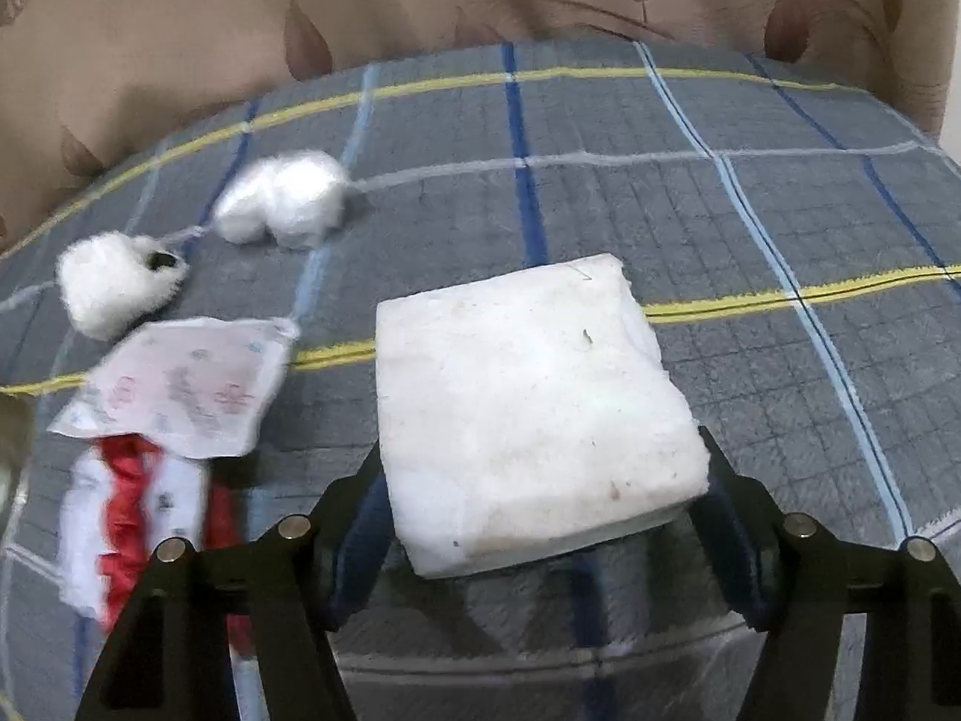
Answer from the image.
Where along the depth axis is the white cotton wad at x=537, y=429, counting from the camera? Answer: about 9.8 cm
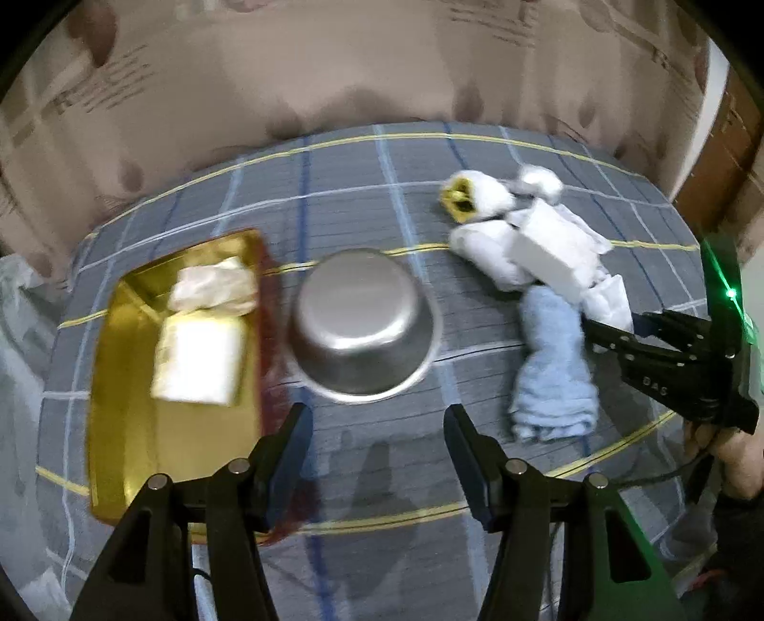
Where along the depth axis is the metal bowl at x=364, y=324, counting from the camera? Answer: about 18.4 cm
